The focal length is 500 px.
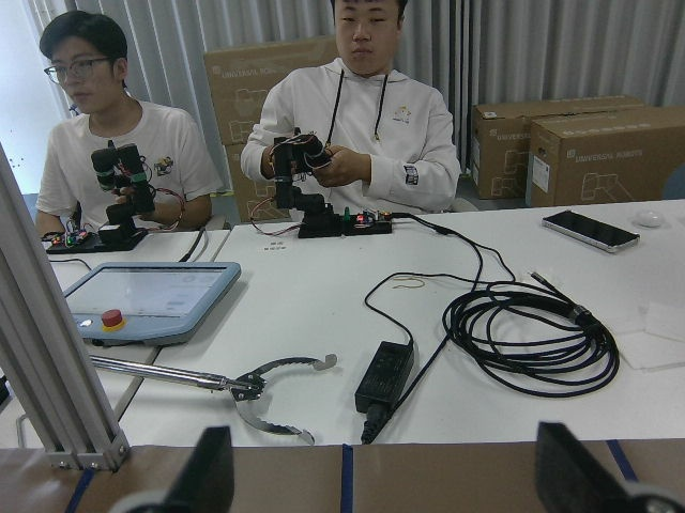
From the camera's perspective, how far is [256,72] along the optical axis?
260.5 centimetres

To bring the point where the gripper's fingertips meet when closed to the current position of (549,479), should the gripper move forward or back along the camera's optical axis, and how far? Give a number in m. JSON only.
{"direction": "back", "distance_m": 0.025}

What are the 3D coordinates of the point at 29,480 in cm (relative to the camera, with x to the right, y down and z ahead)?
(-29.4, 20.9, 46.1)

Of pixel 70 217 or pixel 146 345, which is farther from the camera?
pixel 70 217

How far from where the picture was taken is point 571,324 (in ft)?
2.31

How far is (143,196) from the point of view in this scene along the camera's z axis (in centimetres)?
108.4

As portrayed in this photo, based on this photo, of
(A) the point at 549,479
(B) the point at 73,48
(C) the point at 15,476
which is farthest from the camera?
(B) the point at 73,48

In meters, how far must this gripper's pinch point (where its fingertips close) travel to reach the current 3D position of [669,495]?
0.36

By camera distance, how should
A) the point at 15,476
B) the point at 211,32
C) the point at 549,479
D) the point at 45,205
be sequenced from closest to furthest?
the point at 549,479, the point at 15,476, the point at 45,205, the point at 211,32

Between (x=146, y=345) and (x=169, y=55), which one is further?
(x=169, y=55)

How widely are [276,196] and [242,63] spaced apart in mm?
1809

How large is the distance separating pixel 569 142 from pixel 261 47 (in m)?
1.60

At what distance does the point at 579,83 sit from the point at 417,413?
304.6cm

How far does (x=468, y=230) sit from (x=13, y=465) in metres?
0.81

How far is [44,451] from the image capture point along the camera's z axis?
486 millimetres

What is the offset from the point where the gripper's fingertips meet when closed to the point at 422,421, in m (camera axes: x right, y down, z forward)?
(0.078, 0.135, 0.420)

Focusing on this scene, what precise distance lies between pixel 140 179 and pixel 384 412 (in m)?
0.79

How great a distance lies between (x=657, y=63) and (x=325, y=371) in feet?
10.61

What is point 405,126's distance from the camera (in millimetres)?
1349

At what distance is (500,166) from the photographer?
9.312 ft

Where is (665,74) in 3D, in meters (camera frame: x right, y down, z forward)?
(1.924, -1.097, 2.970)

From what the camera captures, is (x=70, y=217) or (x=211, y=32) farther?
(x=211, y=32)

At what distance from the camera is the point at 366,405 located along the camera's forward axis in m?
0.58

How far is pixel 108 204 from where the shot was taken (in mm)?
1378

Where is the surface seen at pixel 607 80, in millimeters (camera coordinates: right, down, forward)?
(1592, -1068, 3008)

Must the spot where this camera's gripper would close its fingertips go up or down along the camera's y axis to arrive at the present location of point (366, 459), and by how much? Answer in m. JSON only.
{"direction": "down", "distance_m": 0.125}

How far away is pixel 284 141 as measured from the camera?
1.07 m
